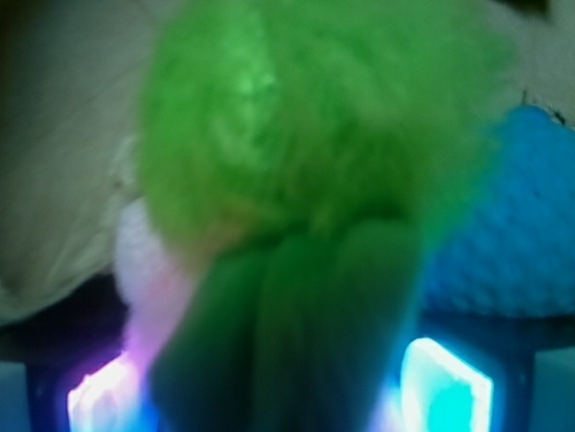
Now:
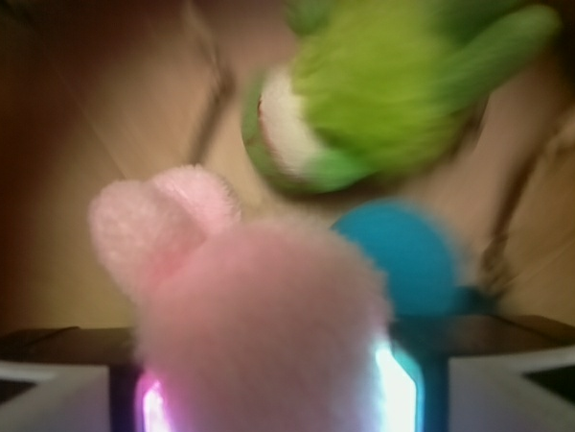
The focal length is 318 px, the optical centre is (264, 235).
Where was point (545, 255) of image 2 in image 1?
out of view
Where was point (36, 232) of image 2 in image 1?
[6, 69]
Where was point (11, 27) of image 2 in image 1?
out of view
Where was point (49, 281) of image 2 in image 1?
[13, 133]
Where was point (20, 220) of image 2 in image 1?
out of view
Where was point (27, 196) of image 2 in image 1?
[3, 25]
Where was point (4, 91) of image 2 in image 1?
out of view
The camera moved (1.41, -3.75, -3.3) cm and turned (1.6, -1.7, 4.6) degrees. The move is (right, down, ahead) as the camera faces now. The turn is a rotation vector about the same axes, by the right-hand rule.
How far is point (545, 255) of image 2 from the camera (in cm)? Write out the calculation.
Same point in image 1: out of view, so can't triangulate
Estimated depth ≈ 10.2 cm
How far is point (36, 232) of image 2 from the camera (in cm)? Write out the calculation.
Same point in image 1: (6, 69)
Lens distortion: too large to triangulate
Estimated depth ≈ 11.7 cm
